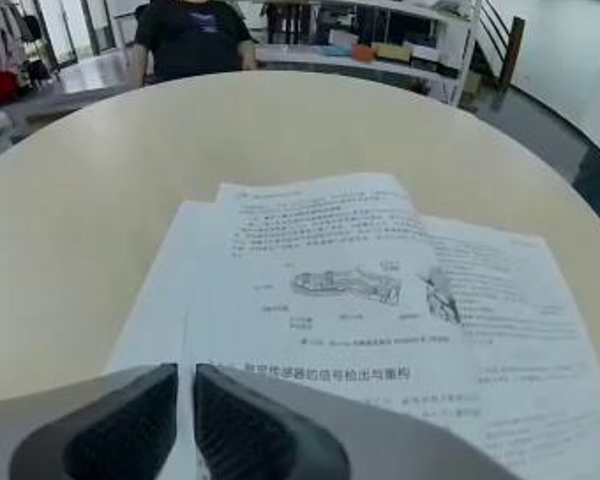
Behind the spot at (76, 311), at a greater camera distance, sits the spot at (408, 263), by 0.07 m.
Along the camera's viewing axis, the spot at (334, 50) is 1.74 m out.
The spot at (313, 9) is at a depth of 4.10 m.
Of the spot at (281, 18) and the spot at (350, 90), the lower depth value goes to the spot at (350, 90).
The distance between the camera and the spot at (293, 37) comes out to 3.66 m.
